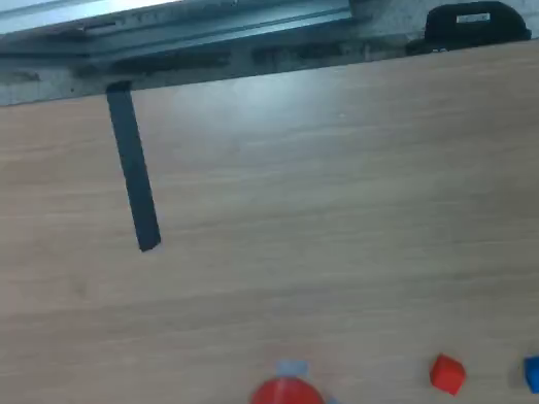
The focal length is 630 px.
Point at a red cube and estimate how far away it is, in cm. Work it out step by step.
Position in the image: (447, 373)
Endpoints: (433, 367), (462, 382)
Apparent span = √((462 − 433)² + (382 − 367)²) = 33 px
Physical span ≈ 3.1 cm
Depth = focal length × physical span / apparent span = 630 × 3.1 / 33 = 59.2 cm
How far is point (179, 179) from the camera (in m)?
0.614
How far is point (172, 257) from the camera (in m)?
0.633
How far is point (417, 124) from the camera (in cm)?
59.0
